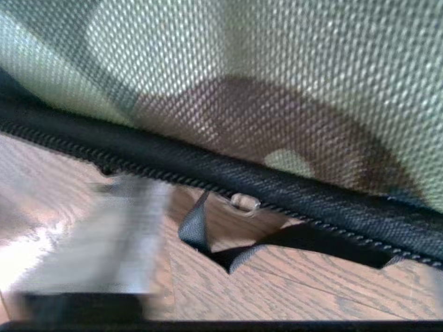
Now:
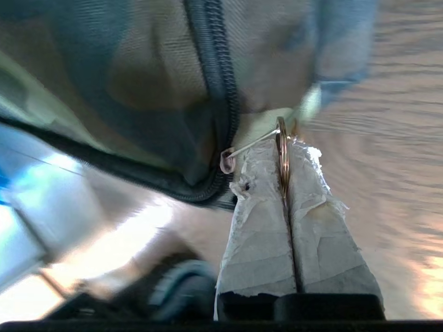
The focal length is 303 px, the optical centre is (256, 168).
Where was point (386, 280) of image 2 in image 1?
out of view
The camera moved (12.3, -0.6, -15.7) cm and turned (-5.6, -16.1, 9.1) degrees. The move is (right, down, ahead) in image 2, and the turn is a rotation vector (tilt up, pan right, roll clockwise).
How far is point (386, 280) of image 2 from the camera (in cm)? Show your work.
Match in image 1: out of view, so can't triangulate
Depth by eye ≈ 31.8 cm
